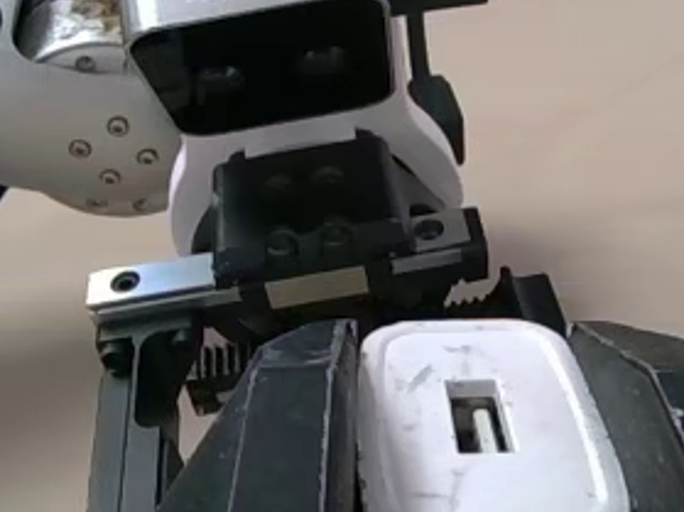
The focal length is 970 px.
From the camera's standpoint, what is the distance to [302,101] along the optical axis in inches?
6.96

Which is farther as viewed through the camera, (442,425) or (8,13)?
(8,13)

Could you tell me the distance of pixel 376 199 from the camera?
18.6cm

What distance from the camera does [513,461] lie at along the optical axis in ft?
0.261

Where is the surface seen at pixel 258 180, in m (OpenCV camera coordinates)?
(-0.016, -0.015, 0.191)

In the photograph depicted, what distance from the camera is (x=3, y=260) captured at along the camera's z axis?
0.373 m

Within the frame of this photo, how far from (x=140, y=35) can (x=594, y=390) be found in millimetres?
94

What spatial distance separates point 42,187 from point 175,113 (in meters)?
0.111

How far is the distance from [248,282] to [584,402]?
103mm

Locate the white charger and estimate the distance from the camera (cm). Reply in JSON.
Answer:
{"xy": [486, 508], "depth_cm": 7.5}

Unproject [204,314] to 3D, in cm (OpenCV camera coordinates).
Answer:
(-2.6, 1.1, 18.8)

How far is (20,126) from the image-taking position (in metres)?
0.252

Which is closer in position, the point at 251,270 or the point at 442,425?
the point at 442,425

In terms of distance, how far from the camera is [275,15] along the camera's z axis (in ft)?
0.499

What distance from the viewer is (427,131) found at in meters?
0.200

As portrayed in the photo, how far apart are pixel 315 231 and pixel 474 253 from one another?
0.030 m

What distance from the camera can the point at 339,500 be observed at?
0.218ft

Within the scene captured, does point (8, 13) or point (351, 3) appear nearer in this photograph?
point (351, 3)
